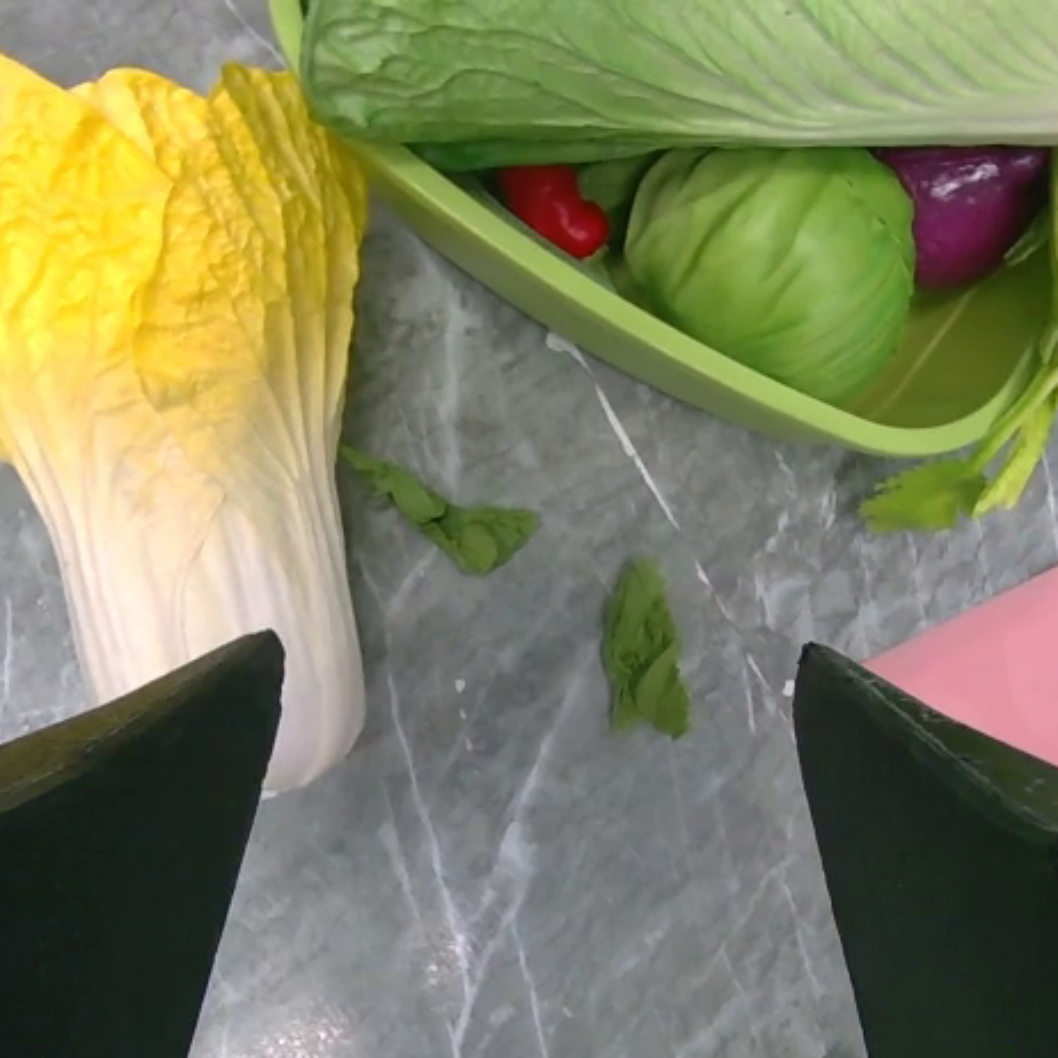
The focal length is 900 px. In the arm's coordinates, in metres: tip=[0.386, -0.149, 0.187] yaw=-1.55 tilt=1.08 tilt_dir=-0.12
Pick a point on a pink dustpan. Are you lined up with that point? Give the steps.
Pink dustpan: pixel (1049, 669)
Going straight down, the gripper lands at: (436, 688)
Offset right in the image ≈ 0.258 m
Offset up in the image ≈ 0.011 m
Image right, in the arm's axes = (cos(yaw), sin(yaw)) = (cos(-1.55), sin(-1.55)) = (0.021, -1.000)
Image up, in the arm's axes = (-sin(yaw), cos(yaw)) = (1.000, 0.021)
Move = offset right × image right + offset up × image up = 0.258 × (0.021, -1.000) + 0.011 × (1.000, 0.021) = (0.016, -0.258) m
Target = tip + move = (0.386, -0.149) + (0.016, -0.258) = (0.402, -0.407) m
Distance to move = √(0.016² + (-0.258)²) = 0.258 m
Lined up (within 0.02 m)? 0.258 ≥ 0.02, so no
